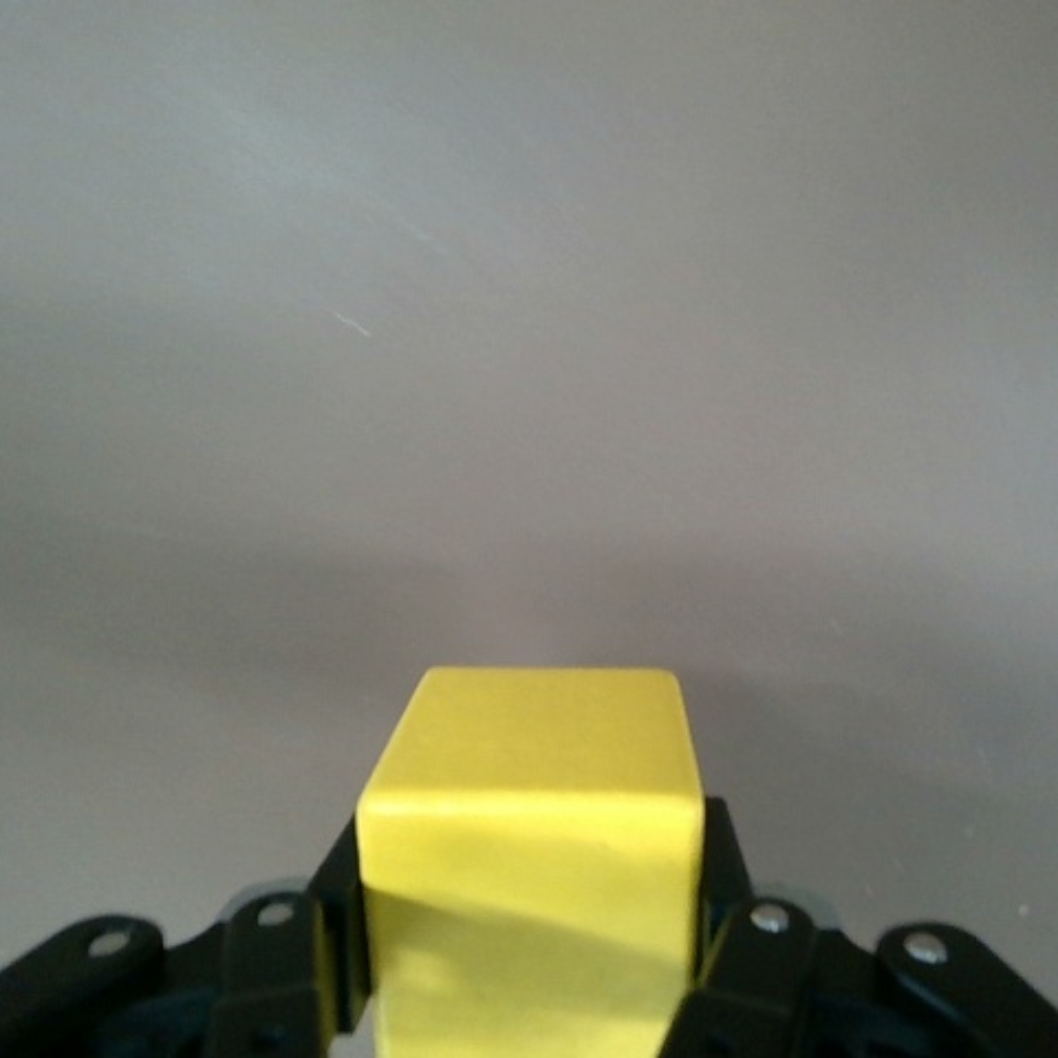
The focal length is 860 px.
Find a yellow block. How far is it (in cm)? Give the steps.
Pixel: (530, 810)
Endpoints: (362, 862), (699, 862)
Apparent span = 699 − 362 = 337 px
True span ≈ 4.9 cm
Distance from the camera = focal length × true span / apparent span = 860 × 4.9 / 337 = 12.5 cm
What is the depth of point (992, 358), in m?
0.254
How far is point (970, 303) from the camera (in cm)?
25.1
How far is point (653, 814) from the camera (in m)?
0.123
